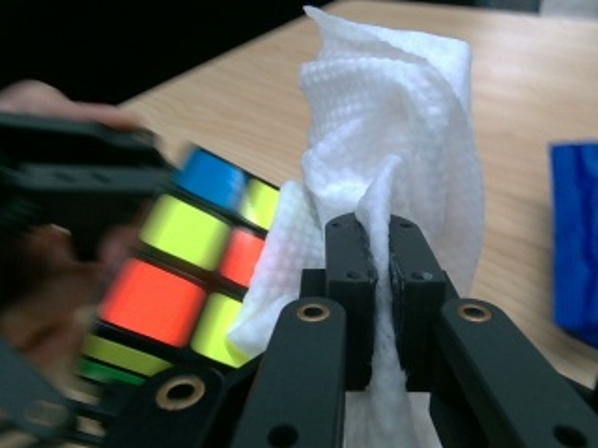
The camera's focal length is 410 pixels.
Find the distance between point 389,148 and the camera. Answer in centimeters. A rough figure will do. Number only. 12
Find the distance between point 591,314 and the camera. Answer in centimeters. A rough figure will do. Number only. 15
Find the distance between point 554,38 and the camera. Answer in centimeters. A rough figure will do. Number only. 39
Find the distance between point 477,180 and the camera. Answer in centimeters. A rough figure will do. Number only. 12
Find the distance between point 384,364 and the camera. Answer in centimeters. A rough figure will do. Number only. 8
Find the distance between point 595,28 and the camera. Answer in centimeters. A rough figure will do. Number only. 39
